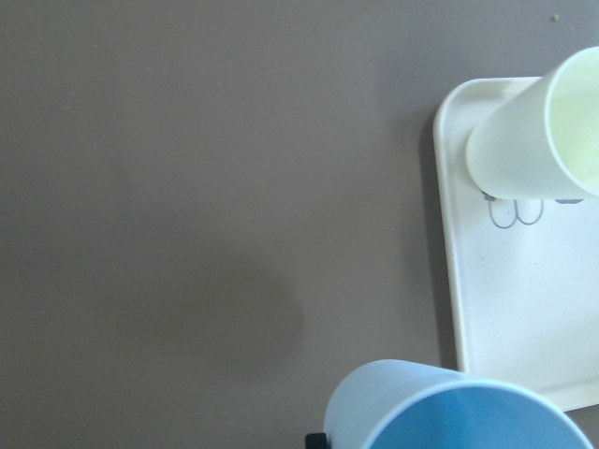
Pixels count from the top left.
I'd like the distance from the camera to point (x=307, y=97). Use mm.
271 millimeters
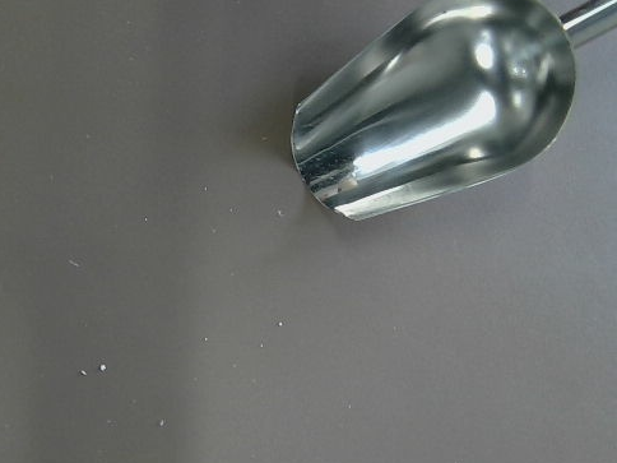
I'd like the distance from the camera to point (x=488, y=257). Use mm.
346 millimeters
